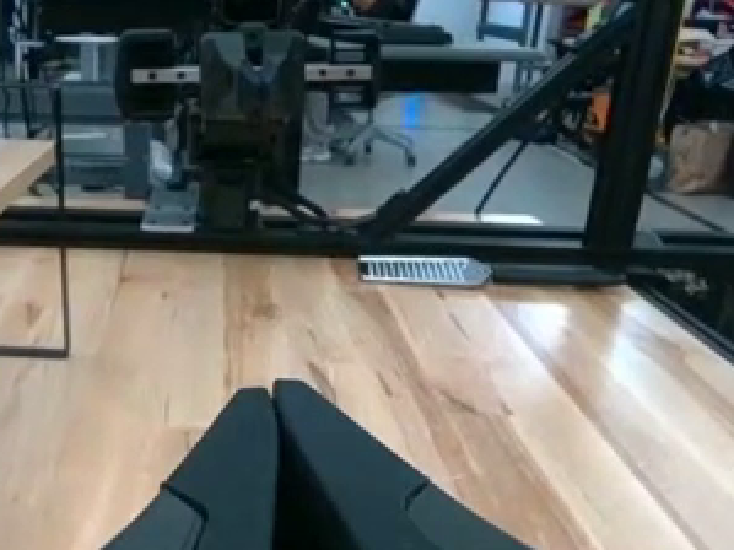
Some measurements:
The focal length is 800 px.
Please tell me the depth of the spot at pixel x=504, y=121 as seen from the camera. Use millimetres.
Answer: I'd say 778 millimetres.
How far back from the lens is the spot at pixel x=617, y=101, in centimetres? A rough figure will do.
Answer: It's 79 centimetres away.
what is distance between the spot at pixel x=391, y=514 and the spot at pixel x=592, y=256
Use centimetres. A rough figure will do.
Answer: I get 79 centimetres.
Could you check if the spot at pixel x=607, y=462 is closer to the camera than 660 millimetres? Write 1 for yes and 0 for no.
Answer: 1
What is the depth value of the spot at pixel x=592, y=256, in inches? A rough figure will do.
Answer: 33 inches or so.
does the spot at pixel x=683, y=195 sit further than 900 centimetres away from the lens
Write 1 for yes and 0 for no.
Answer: 0
